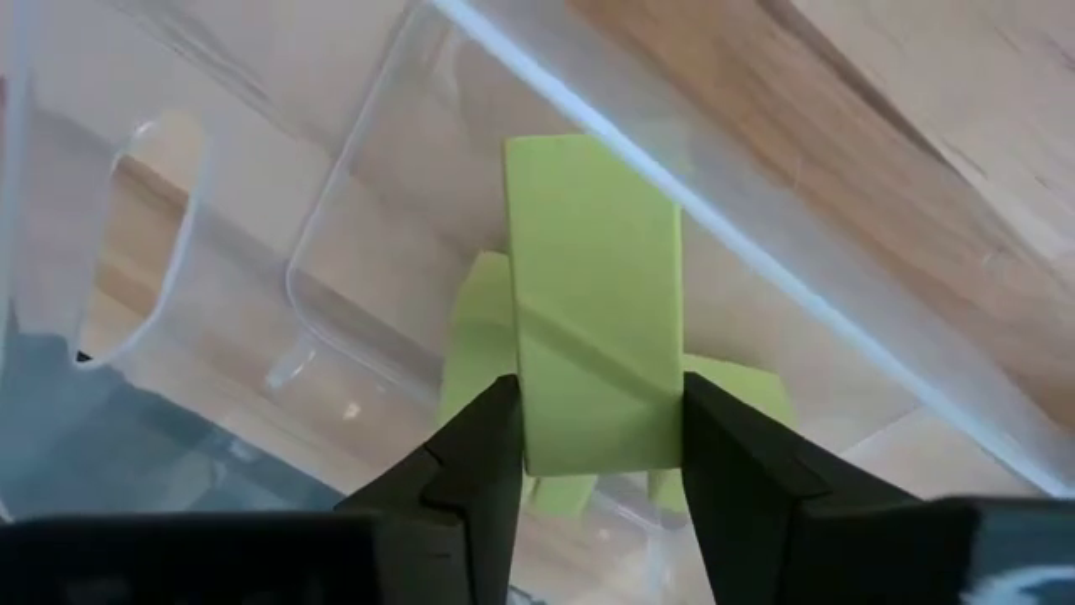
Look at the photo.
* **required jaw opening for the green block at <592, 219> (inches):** 1.1
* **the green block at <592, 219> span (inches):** 2.3
